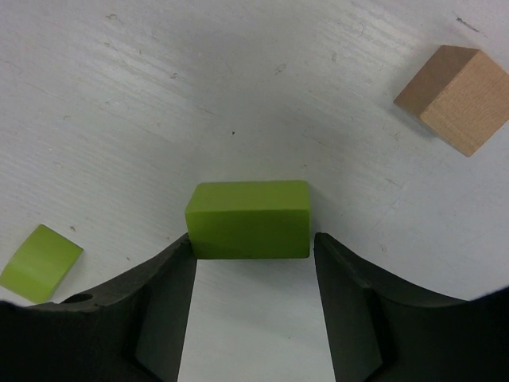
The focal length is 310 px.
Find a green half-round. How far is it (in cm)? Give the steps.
Pixel: (39, 262)
Endpoints: (17, 250), (61, 280)
Apparent size = √((61 − 17)² + (280 − 250)²) = 53 px
Physical size ≈ 2.6 cm
Distance from the camera = focal length × physical size ÷ apparent size = 310 × 2.6 ÷ 53 = 15.2 cm
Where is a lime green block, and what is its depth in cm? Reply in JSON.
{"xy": [248, 220], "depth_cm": 12.7}
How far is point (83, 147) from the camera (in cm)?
14.1
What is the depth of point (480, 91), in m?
0.096
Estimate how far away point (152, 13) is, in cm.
11.4
